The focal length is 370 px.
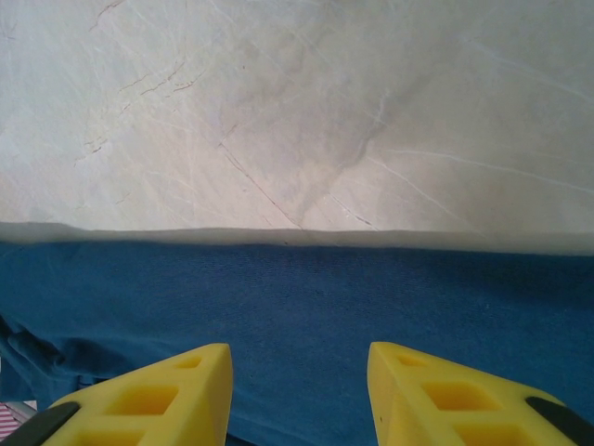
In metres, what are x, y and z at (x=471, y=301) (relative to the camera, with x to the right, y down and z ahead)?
(0.055, 0.024, 0.110)

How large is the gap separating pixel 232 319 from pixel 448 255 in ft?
0.321

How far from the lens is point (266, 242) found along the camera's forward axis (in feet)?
0.477

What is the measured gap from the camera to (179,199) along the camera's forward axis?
16.1cm

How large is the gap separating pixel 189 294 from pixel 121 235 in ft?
0.193

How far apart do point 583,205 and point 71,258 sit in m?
0.240

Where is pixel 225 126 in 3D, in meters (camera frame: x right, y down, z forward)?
(-0.024, -0.035, 0.132)

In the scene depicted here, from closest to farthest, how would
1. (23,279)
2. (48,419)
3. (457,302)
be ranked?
(48,419) → (457,302) → (23,279)

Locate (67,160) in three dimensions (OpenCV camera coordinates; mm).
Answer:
(-121, -34, 194)

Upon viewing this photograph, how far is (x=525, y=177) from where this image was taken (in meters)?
0.091

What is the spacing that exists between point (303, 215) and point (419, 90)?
5.6cm

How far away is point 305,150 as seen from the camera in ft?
0.390

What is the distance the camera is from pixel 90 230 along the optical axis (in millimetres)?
213

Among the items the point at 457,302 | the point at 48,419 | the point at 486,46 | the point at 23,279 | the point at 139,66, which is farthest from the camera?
the point at 23,279

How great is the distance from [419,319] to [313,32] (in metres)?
0.095

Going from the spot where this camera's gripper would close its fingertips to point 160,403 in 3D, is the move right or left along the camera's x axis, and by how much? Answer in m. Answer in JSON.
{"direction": "left", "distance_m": 0.028}

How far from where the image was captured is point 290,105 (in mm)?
115

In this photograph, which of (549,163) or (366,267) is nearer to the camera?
(549,163)

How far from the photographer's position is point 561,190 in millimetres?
88

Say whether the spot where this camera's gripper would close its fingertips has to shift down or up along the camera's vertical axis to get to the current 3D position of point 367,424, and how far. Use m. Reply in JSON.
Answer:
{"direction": "down", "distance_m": 0.047}

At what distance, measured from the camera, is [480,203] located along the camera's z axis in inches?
3.90

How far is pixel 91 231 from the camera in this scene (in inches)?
8.38

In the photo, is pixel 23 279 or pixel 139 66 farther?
pixel 23 279

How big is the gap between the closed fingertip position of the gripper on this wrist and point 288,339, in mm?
63

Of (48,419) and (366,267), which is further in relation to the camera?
(366,267)

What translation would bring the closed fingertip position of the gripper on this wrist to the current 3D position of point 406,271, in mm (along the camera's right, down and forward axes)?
(35, -20, 25)

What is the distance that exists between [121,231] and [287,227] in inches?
4.27
